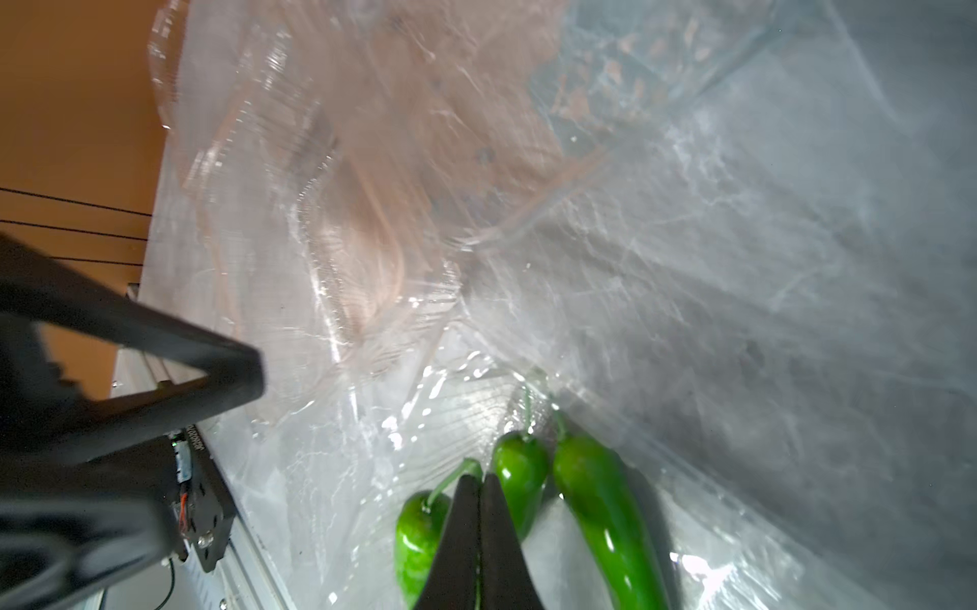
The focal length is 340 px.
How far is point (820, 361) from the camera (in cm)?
9.9
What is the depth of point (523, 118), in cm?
15.5
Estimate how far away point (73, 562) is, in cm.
5.8
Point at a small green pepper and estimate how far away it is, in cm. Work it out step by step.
Position in the image: (588, 468)
Edge pixels: (578, 524), (635, 502)
Apparent size = √((635 − 578)² + (524 − 502)²) = 61 px
Physical size ≈ 2.0 cm
Depth = focal length × physical size ÷ apparent size = 340 × 2.0 ÷ 61 = 11.1 cm
